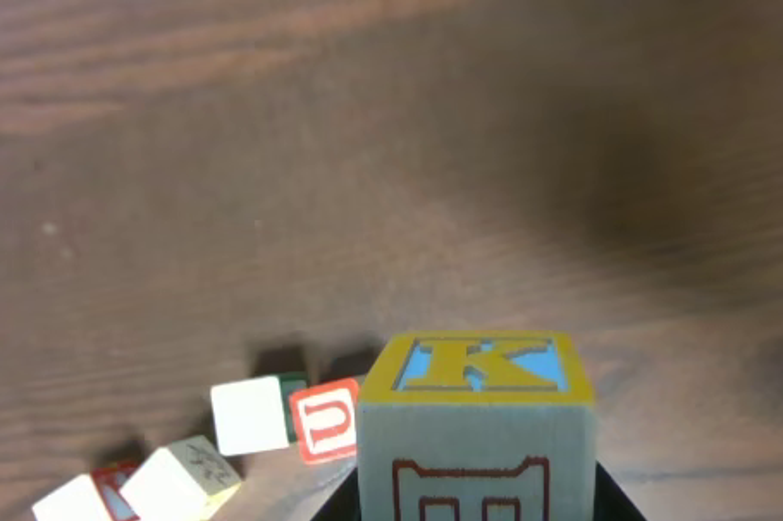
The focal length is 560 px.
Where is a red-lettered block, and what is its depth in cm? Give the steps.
Position in the image: (324, 404)
Opposite edges: (321, 386), (337, 458)
Size in pixels = sqrt((337 - 321)**2 + (458 - 386)**2) = 74 px
Physical size ~ 3.0 cm
Distance = focal length * physical size / size in pixels = 560 * 3.0 / 74 = 22.7 cm
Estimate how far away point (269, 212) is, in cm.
27.1
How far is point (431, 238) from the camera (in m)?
0.258
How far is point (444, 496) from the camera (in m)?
0.074
